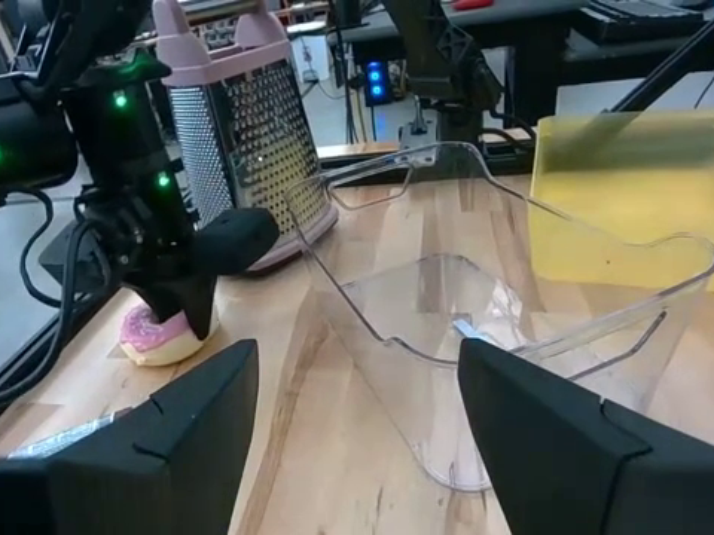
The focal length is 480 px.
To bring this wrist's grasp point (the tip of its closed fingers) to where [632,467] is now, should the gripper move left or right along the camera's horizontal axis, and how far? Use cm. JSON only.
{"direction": "right", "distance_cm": 3.2}

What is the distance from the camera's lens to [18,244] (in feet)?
9.09

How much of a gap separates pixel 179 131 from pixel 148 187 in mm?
145

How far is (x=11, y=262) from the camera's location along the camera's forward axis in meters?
2.56

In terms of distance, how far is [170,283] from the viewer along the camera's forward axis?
13.22 inches

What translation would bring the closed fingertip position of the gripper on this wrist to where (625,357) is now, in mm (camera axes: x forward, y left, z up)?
(126, -125, -22)

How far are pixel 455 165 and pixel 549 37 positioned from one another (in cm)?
43.6

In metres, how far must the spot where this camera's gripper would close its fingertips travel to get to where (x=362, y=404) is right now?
0.22

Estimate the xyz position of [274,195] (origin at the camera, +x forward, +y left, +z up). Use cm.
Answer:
(46.0, 8.0, 6.9)

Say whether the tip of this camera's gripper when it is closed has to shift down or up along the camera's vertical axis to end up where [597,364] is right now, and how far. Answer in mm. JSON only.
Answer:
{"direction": "down", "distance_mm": 26}

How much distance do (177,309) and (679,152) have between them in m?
0.55

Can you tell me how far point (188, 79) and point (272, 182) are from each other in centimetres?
11.6

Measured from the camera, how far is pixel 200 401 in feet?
0.23

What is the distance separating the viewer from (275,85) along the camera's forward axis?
1.441 feet

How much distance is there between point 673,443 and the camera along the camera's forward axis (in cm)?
6.5

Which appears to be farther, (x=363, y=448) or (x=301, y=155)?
(x=301, y=155)

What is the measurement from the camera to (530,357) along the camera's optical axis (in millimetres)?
201

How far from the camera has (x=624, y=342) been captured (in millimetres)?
234

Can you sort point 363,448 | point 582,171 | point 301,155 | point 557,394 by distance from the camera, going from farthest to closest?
point 582,171 > point 301,155 > point 363,448 > point 557,394

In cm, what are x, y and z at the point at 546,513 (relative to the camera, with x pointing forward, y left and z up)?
(7.6, -2.9, -3.8)

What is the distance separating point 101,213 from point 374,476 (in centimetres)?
23.3

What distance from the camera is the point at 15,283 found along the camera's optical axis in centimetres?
235.5

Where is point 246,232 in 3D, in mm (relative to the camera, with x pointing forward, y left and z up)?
(325, 76, 24)

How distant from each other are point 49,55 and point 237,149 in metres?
0.18

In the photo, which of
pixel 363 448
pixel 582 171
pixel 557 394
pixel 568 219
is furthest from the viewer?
pixel 582 171

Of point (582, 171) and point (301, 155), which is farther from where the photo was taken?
point (582, 171)

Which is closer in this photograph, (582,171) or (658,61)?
(582,171)
